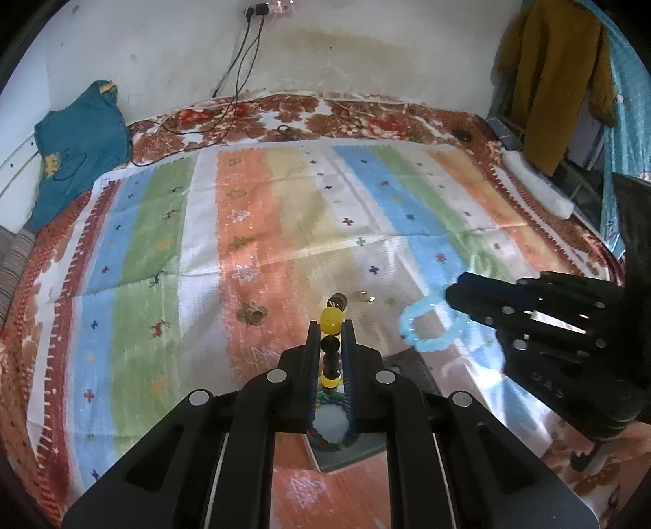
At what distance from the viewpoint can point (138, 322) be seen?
271 millimetres

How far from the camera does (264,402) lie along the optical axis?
64 millimetres

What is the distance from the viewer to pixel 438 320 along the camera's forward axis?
1.068ft

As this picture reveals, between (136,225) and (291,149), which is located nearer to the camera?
(136,225)

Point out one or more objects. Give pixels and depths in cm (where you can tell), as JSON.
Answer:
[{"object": "dark multicoloured strand", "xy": [324, 442]}, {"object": "cloth", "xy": [285, 212], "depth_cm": 45.0}, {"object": "blue bracelet", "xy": [431, 326]}]

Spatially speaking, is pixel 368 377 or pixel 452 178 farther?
pixel 452 178

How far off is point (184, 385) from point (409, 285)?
0.346 meters

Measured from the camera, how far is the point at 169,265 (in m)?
0.337

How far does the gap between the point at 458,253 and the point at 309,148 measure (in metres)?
0.474

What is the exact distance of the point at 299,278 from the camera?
36.5 centimetres

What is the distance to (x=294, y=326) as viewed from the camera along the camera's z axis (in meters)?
0.317

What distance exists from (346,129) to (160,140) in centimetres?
62.6

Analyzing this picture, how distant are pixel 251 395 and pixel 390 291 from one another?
322mm

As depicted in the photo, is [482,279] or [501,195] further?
[501,195]

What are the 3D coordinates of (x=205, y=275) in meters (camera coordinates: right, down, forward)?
(-0.185, 0.011, 0.340)

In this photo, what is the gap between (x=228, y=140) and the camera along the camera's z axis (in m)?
0.620

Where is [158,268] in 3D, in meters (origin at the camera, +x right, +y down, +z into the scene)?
(-0.274, 0.000, 0.330)

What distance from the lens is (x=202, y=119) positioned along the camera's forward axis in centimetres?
67.2
